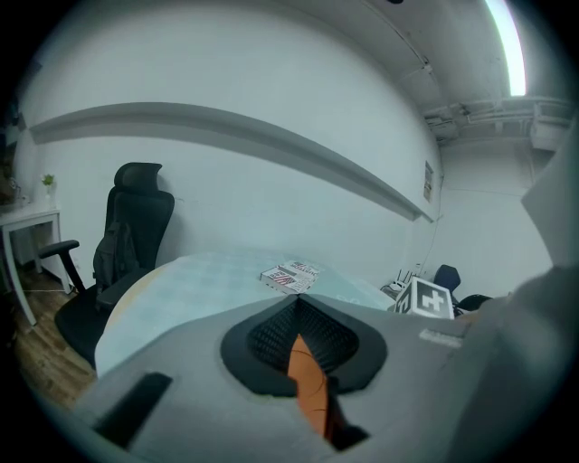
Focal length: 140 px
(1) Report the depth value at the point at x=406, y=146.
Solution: around 1077 mm
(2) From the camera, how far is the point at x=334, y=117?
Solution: around 724 mm
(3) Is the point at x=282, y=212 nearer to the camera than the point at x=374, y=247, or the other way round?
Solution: the point at x=282, y=212
